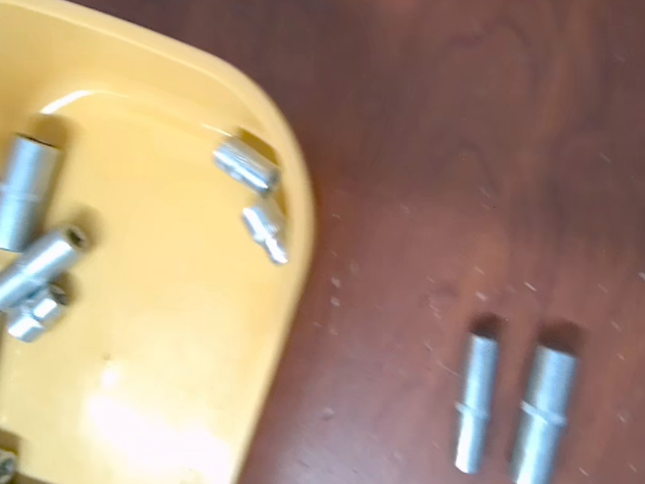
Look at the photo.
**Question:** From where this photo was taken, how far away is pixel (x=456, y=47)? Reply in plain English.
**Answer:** Its depth is about 0.203 meters.

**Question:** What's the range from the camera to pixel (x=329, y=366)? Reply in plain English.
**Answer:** Around 0.214 meters.

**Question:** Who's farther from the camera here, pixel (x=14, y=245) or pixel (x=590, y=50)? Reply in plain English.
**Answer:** I think pixel (x=14, y=245).

